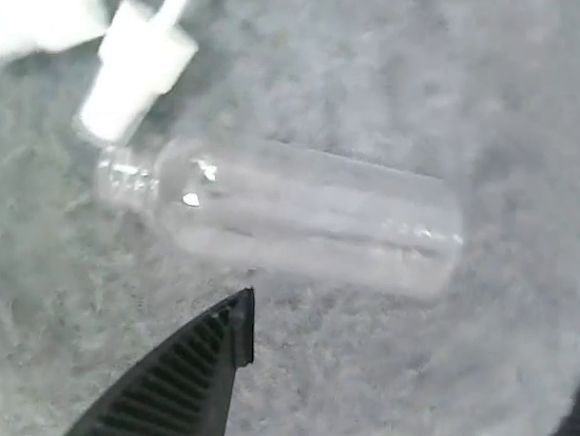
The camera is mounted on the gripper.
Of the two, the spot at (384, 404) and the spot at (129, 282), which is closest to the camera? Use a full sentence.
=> The nearer to the camera, of the spot at (384, 404) and the spot at (129, 282), is the spot at (129, 282).
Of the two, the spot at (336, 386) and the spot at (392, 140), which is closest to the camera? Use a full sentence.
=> The nearer to the camera, of the spot at (336, 386) and the spot at (392, 140), is the spot at (392, 140).
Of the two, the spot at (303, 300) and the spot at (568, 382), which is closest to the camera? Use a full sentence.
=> The nearer to the camera, of the spot at (303, 300) and the spot at (568, 382), is the spot at (303, 300).
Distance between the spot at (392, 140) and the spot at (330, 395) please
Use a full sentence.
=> Taking depth into account, the spot at (392, 140) and the spot at (330, 395) are 12.2cm apart.
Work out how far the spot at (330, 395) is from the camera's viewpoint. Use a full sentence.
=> Seen from the camera, the spot at (330, 395) lies at a depth of 22.2cm.
